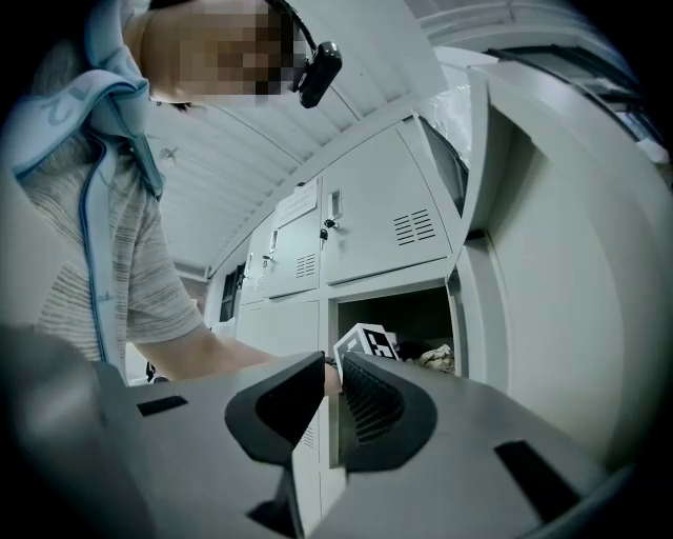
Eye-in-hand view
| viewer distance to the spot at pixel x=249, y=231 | 88.5 inches |
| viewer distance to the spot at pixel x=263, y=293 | 21.2 inches |
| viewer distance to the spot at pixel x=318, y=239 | 17.3 inches |
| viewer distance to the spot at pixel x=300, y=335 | 15.0 inches |
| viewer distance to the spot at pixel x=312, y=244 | 17.5 inches |
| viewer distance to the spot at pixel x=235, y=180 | 62.5 inches |
